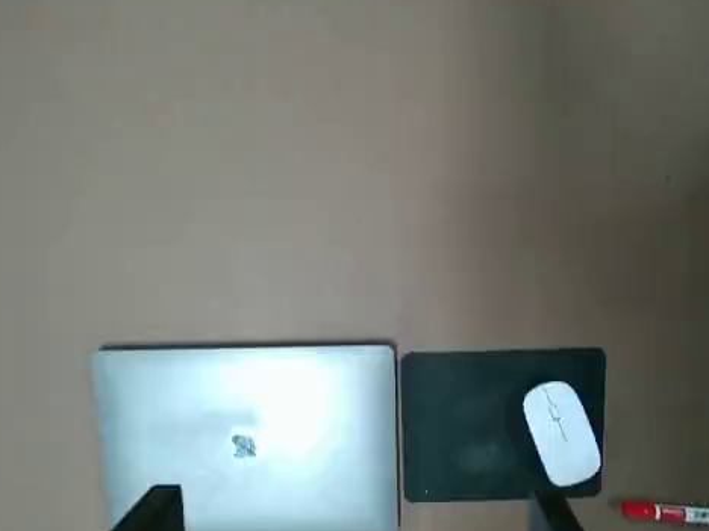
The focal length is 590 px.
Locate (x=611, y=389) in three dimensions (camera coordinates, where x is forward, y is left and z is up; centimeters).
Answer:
(57.9, -26.3, -12.7)

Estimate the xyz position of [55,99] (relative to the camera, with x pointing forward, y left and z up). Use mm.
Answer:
(587, 284, 158)

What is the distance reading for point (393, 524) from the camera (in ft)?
1.973

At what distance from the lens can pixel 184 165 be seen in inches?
23.02

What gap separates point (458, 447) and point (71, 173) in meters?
0.471

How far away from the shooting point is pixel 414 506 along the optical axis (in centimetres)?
60.5

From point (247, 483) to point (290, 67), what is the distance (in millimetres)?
417

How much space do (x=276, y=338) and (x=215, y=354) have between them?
0.062m

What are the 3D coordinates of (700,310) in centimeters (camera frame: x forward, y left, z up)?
(56.6, -34.8, -4.5)

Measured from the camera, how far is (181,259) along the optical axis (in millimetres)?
594

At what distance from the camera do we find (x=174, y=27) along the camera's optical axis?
573 millimetres

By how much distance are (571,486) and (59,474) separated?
1.777 feet

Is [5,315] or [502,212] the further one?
[5,315]

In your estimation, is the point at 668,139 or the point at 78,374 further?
the point at 78,374

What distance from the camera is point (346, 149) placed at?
57.3cm

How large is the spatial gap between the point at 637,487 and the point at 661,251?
0.821 feet

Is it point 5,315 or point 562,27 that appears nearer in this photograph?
point 562,27

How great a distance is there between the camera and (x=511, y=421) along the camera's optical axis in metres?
0.586

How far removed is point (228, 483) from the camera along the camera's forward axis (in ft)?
1.985

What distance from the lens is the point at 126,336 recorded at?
1.987 feet

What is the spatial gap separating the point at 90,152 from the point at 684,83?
1.874ft
